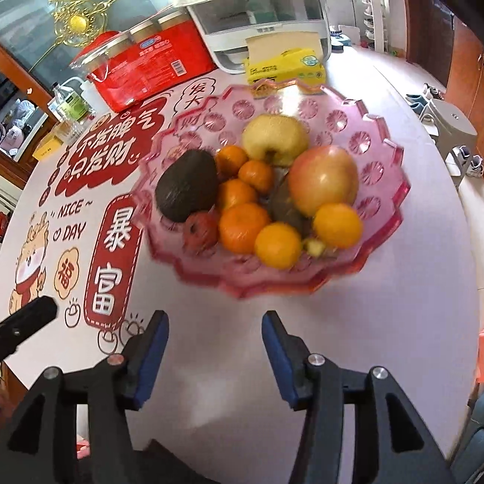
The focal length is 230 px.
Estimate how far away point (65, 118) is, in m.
0.569
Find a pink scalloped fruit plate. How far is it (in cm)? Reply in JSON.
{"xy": [373, 144], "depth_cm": 16.6}
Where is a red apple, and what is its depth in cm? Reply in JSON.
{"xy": [324, 178], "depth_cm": 14.8}
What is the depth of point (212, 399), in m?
0.193
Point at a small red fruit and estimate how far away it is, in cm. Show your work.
Pixel: (201, 231)
Opposite edges: (200, 211), (200, 251)
Span in the image = 251 - 211 = 40 px
True span ≈ 3.3 cm
Distance = focal length * true span / span in the image = 230 * 3.3 / 40 = 19.0 cm
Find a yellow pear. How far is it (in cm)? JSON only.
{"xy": [275, 136], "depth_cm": 19.8}
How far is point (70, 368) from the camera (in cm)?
26.5
